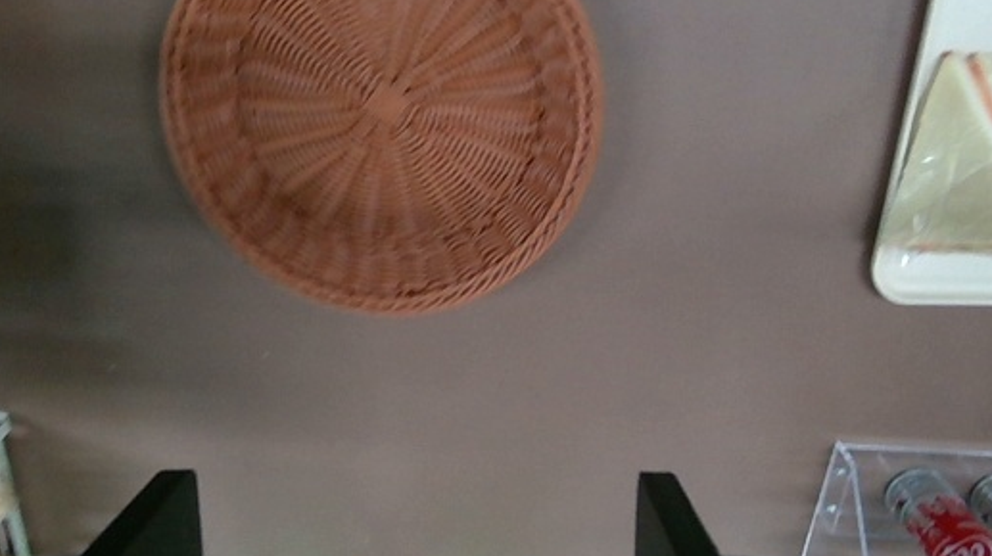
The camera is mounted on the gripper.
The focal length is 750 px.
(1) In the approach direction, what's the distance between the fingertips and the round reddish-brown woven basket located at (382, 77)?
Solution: approximately 38.9 centimeters
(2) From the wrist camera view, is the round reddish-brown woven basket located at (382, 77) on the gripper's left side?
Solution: yep
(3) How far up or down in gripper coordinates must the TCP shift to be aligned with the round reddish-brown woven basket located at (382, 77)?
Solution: 10.9 centimeters up
